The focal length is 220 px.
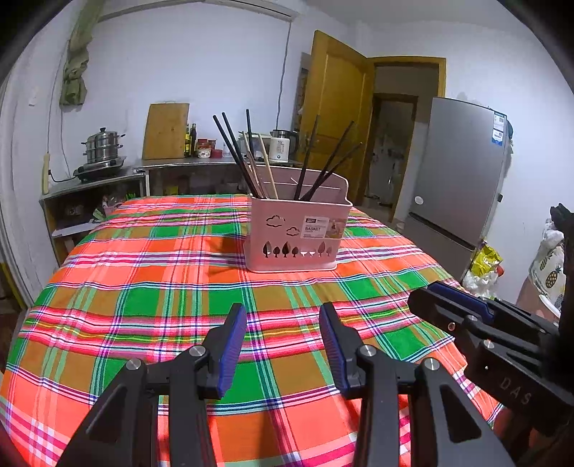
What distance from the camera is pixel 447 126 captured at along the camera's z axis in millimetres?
830

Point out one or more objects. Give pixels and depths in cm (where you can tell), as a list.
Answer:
- plaid tablecloth [151,287]: 24.6 cm
- steamer pot [103,147]
- cutting board [166,131]: 127.9 cm
- pink basket [298,234]: 31.0 cm
- fridge [456,180]: 88.9 cm

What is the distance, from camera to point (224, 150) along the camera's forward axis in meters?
1.602

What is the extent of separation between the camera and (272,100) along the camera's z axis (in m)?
1.624

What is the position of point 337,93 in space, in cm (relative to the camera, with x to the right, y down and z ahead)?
(46.5, -138.1, 152.9)

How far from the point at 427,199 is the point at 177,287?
1321mm

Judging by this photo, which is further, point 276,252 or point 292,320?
point 276,252

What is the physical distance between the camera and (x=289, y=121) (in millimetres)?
1821

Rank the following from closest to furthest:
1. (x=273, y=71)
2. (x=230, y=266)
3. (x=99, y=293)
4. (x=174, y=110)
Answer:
(x=99, y=293) → (x=230, y=266) → (x=174, y=110) → (x=273, y=71)

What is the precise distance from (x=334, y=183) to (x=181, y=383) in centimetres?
35.4

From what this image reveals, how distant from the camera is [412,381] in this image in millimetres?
62

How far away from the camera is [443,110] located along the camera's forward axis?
0.813 m

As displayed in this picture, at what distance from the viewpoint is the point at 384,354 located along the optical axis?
7.3 cm

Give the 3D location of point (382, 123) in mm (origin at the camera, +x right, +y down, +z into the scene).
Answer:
(1699, -2227, 3095)

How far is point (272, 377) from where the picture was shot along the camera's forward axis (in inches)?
6.98

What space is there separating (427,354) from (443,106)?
134.3cm

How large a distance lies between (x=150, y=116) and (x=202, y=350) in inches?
70.21

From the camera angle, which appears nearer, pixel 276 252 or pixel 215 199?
pixel 276 252
